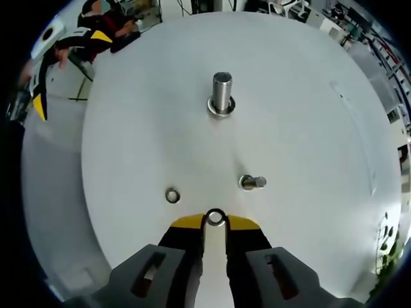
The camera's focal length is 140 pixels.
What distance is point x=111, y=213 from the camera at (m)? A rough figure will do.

roughly 0.16 meters

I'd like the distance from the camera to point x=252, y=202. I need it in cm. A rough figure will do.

roughly 15 centimeters

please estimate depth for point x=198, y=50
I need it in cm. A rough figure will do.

roughly 22 centimeters

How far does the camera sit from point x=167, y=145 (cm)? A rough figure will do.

roughly 17 centimeters

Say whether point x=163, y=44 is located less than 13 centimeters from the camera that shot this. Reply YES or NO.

NO

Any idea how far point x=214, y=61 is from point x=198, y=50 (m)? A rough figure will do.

roughly 0.06 meters

